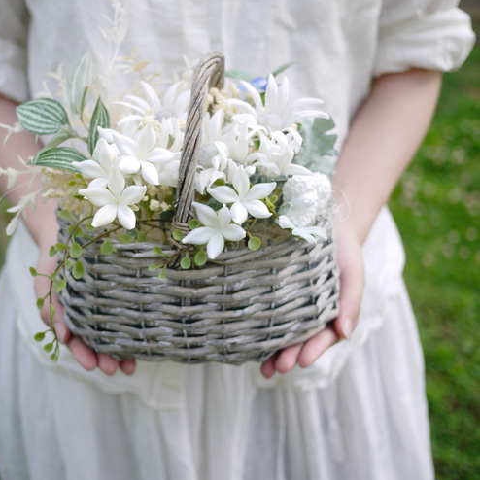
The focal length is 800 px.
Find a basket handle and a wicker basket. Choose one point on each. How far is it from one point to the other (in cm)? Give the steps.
Basket handle: at (192, 133), depth: about 58.7 cm
Wicker basket: at (205, 294), depth: about 62.8 cm
Offset in the image plane: about 12.3 cm
Depth offset = 62.8 - 58.7 = 4.1 cm
Straight-line distance = sqrt(offset in the image plane^2 + depth offset^2) = sqrt(12.3^2 + 4.1^2) = 13.0 cm
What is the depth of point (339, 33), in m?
0.79
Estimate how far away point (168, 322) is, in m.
0.64
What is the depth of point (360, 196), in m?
0.81
